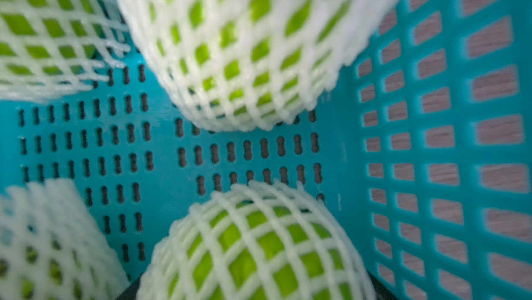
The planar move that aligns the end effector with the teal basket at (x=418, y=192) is 0.055 m right and 0.045 m up.
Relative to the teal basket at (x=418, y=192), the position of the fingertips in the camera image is lower.
